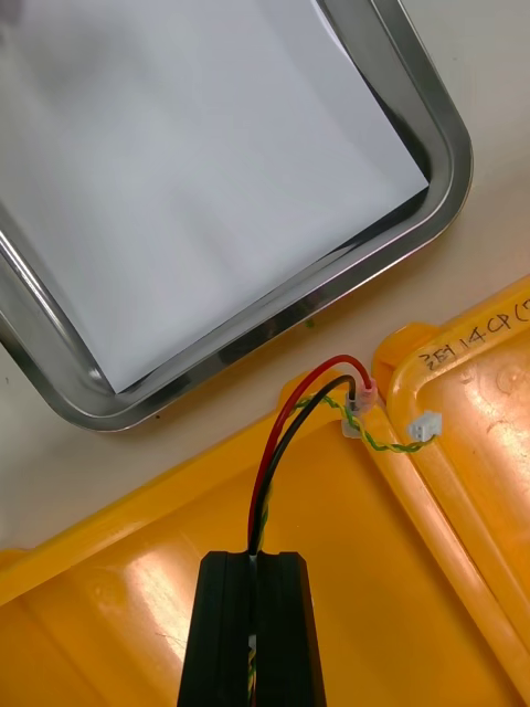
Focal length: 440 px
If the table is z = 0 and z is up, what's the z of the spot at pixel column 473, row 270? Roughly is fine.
Measured up from the table, the spot at pixel column 473, row 270 is at 0 centimeters.
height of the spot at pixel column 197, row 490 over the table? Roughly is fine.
Relative to the table, the height of the spot at pixel column 197, row 490 is 7 centimeters.
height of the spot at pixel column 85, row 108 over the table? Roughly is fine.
The spot at pixel column 85, row 108 is 0 centimeters above the table.
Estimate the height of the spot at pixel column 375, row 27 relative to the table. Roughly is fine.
Measured up from the table, the spot at pixel column 375, row 27 is at 3 centimeters.
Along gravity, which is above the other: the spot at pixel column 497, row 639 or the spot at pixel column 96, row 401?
The one that's higher is the spot at pixel column 497, row 639.
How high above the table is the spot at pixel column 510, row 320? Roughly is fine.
The spot at pixel column 510, row 320 is 7 centimeters above the table.
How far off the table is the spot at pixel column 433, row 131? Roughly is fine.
Measured up from the table, the spot at pixel column 433, row 131 is at 3 centimeters.
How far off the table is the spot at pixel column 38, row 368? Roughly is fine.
Relative to the table, the height of the spot at pixel column 38, row 368 is 3 centimeters.
